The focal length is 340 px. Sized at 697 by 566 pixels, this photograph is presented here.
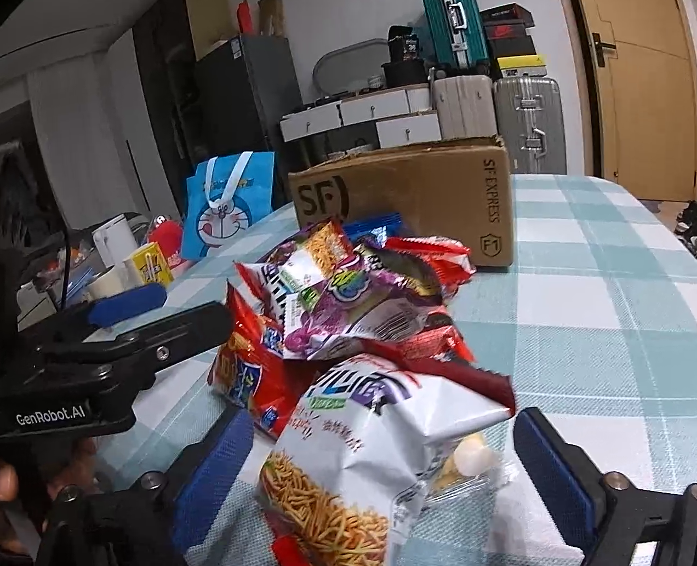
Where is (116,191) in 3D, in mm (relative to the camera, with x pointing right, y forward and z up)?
(-2916, 3382, 1216)

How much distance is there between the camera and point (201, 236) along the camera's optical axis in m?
0.86

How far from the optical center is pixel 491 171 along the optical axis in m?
0.26

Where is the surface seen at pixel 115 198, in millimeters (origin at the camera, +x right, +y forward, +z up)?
(-2927, 3391, 1128)

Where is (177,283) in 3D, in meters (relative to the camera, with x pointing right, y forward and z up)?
(-0.304, 0.544, 0.006)

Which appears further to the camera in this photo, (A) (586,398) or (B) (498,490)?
(A) (586,398)

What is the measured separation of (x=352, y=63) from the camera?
2311mm

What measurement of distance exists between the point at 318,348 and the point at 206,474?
0.321ft

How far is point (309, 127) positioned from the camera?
239.3cm

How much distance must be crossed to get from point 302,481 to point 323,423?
22 mm

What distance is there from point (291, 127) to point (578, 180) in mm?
2354

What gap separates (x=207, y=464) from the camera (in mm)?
80

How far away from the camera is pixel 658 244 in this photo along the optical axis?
0.913 ft

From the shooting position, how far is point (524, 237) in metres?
0.37

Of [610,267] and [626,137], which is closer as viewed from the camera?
[610,267]

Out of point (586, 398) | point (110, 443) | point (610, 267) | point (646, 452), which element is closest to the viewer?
point (646, 452)

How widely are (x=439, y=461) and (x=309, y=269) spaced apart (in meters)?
0.19

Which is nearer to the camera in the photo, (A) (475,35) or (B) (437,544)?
(B) (437,544)

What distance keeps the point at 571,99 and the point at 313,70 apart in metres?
2.08

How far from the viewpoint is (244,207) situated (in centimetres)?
84.0

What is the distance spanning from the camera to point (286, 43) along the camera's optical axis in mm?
2468

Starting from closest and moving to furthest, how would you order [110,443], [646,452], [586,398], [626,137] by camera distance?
[646,452] → [586,398] → [110,443] → [626,137]

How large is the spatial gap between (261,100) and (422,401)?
2.89 m
